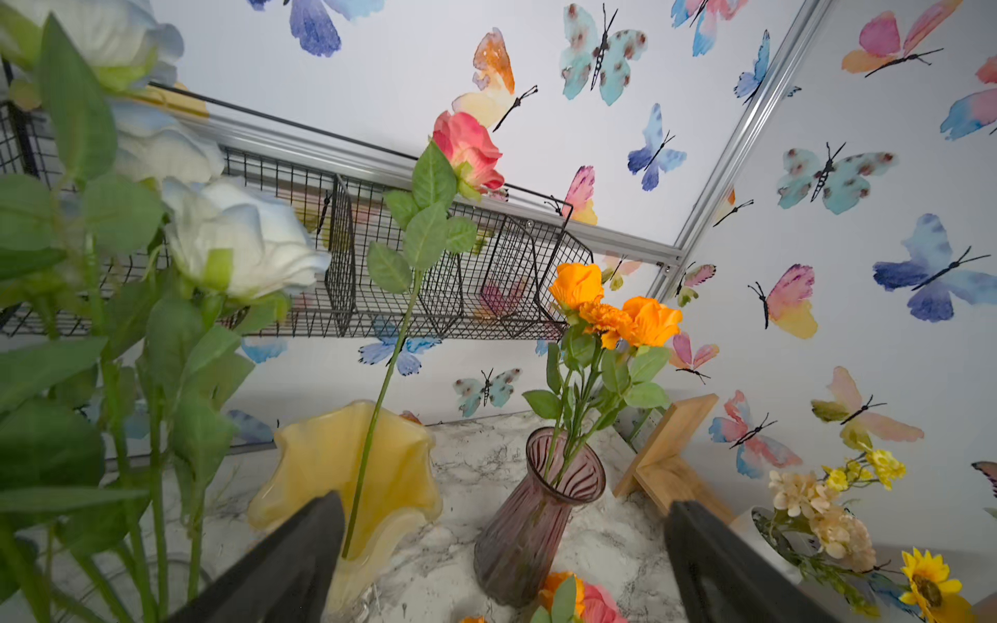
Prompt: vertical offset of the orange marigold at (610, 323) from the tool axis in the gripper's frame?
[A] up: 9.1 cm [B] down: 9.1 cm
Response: B

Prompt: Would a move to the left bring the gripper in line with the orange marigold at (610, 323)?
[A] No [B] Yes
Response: A

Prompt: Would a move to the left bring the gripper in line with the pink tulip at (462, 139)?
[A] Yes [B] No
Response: A

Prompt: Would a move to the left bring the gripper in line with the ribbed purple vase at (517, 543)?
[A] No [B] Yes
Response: A

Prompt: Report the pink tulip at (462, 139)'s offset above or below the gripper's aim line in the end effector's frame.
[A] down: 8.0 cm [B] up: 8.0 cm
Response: B

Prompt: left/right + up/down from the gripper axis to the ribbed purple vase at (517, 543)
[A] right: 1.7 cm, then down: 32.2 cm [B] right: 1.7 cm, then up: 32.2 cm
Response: A

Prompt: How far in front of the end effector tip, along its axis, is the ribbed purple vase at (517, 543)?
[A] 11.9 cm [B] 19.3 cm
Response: B

